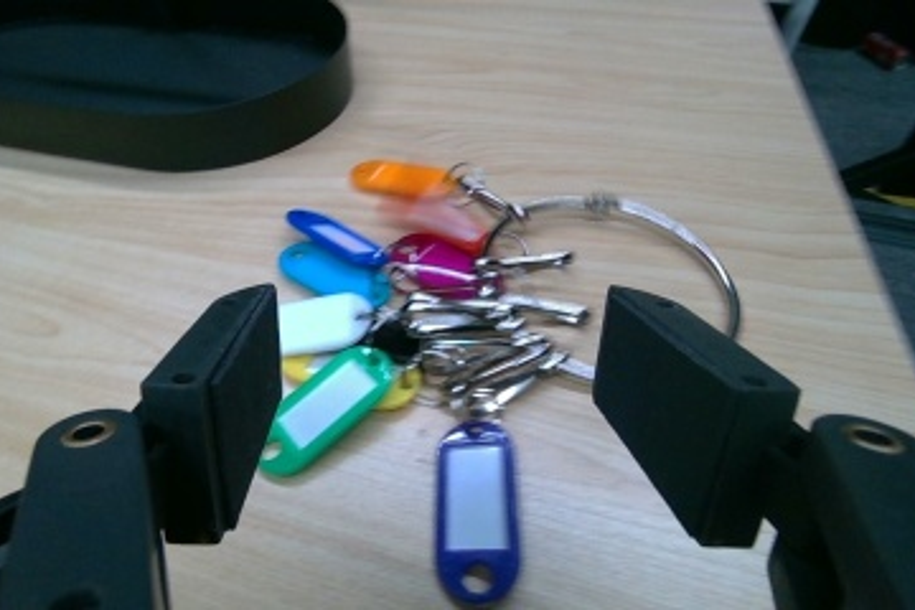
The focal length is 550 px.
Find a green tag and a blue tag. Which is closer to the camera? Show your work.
Green tag: at (329, 405), depth ≈ 16.0 cm
Blue tag: at (308, 265), depth ≈ 20.3 cm
Depths: 16.0 < 20.3
Closer to the camera: green tag
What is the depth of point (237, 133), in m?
0.25
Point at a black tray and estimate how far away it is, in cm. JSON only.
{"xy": [166, 85], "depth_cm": 31.2}
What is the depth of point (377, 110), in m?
0.29
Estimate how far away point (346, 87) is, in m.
0.29
